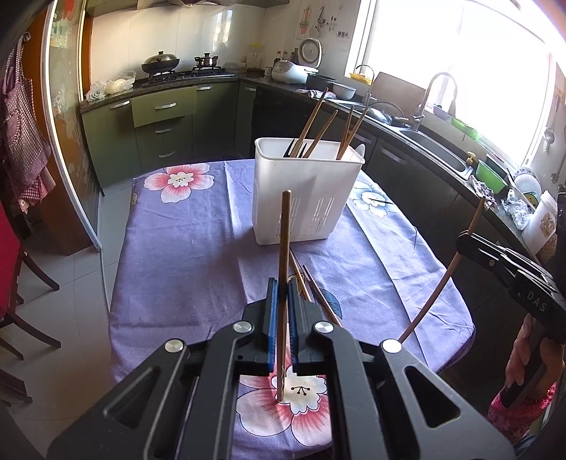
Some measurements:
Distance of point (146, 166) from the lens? 5ft
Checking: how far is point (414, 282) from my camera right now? 1ft
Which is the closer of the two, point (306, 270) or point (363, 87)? point (306, 270)
